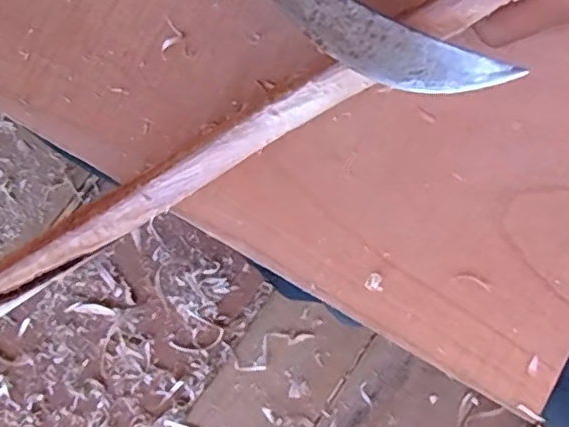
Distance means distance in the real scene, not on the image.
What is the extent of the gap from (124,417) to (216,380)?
0.08 meters

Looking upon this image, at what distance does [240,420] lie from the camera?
1.694 feet

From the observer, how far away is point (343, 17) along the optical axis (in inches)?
9.85

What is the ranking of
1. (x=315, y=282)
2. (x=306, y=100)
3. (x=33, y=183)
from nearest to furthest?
(x=306, y=100) → (x=315, y=282) → (x=33, y=183)

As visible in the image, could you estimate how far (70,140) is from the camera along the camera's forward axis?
0.31 metres

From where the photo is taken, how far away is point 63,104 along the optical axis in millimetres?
311

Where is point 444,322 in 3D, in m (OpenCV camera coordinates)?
(0.071, 0.049, 0.303)

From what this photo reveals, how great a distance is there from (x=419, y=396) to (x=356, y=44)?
14.26 inches

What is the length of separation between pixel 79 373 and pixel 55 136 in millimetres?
267

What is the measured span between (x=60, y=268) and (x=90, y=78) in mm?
105

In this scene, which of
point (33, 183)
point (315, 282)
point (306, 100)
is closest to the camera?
point (306, 100)

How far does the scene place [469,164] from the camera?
0.31 meters

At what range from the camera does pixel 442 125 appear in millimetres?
312

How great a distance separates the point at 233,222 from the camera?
305mm

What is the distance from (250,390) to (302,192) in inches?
10.29

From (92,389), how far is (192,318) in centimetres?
9.7

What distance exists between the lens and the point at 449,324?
0.30 meters

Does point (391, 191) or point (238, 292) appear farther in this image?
point (238, 292)

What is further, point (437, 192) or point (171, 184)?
point (437, 192)

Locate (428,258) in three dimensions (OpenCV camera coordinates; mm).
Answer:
(66, 20, 305)

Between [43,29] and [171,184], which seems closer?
[171,184]

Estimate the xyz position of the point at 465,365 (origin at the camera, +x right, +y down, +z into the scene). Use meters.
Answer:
(0.080, 0.067, 0.301)

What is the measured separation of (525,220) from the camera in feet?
1.01
